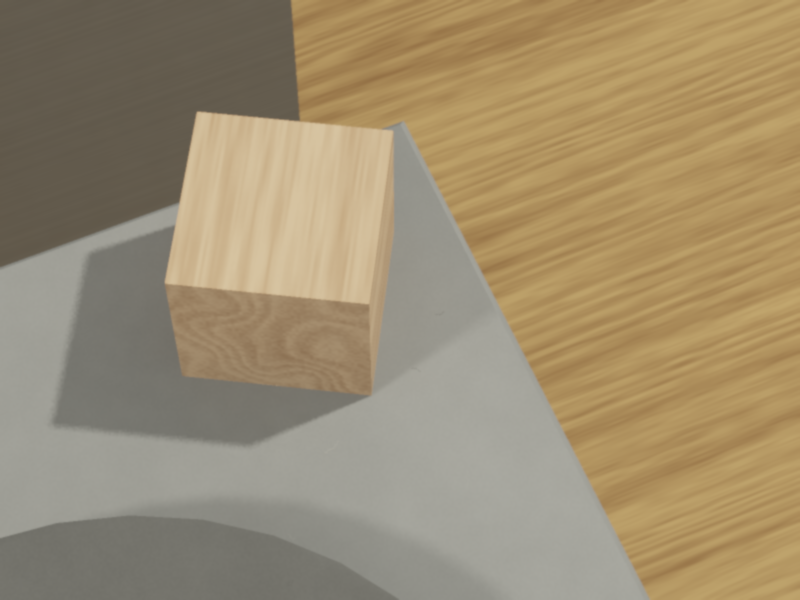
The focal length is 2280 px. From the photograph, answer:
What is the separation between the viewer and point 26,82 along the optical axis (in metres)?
0.832

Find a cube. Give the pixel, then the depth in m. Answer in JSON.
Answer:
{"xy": [282, 253], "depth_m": 0.616}

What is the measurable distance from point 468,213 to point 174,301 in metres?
1.014

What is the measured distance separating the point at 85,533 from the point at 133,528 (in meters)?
0.013

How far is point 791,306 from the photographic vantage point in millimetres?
1589

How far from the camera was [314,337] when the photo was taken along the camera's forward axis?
629mm

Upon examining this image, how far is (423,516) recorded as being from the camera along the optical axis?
63.9 cm

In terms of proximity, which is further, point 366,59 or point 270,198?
point 366,59

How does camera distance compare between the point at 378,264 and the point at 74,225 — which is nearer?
the point at 378,264

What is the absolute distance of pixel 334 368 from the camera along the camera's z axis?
645mm

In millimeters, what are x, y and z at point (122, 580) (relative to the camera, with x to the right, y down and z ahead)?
(-74, 75, 611)

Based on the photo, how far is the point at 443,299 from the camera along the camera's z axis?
26.47 inches

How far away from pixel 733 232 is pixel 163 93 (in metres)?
0.814

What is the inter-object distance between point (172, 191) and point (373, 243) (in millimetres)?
330

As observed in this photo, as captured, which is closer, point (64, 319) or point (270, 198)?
point (270, 198)

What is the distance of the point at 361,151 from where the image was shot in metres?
0.632

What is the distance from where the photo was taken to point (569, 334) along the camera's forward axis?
1579 mm

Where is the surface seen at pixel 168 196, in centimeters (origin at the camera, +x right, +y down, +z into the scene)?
(-9.5, -4.3, 93.7)
